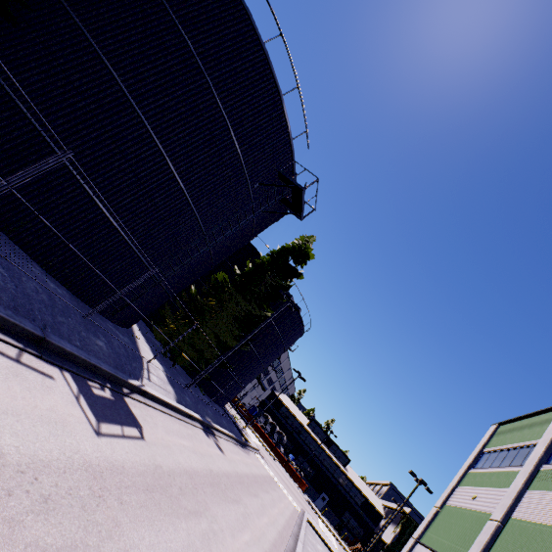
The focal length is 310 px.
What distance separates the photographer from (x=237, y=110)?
13771 millimetres

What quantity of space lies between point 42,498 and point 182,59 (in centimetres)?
1383

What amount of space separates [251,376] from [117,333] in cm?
2045

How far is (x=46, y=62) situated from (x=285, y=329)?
26899mm

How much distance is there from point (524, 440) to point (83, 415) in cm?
2239

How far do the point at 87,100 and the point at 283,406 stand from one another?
64.6 m

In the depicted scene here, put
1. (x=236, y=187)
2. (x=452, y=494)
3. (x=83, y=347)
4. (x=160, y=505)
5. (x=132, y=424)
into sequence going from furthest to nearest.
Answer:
(x=452, y=494), (x=236, y=187), (x=83, y=347), (x=132, y=424), (x=160, y=505)

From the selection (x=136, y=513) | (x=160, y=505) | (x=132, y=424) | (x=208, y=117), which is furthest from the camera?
(x=208, y=117)

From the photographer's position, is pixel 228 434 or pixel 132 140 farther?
pixel 228 434

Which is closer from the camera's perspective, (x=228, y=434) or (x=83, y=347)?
(x=83, y=347)

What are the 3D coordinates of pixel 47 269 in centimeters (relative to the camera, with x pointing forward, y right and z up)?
(1185, -841, 21)

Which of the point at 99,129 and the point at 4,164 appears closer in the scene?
the point at 4,164

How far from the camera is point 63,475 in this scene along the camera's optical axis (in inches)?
189

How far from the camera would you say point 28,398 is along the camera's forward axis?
5.47 metres

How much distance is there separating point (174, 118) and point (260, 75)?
14.4 feet

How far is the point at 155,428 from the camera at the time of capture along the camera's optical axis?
10.1 meters

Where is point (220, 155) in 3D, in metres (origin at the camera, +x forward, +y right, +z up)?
(14.09, -2.42, 5.32)

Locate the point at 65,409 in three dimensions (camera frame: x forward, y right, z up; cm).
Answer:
(622, -414, -264)

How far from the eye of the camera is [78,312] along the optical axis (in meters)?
11.7

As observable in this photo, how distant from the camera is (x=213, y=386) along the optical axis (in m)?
29.7

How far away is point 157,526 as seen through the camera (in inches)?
236

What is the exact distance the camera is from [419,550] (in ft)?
59.6

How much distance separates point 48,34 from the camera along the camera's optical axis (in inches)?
418
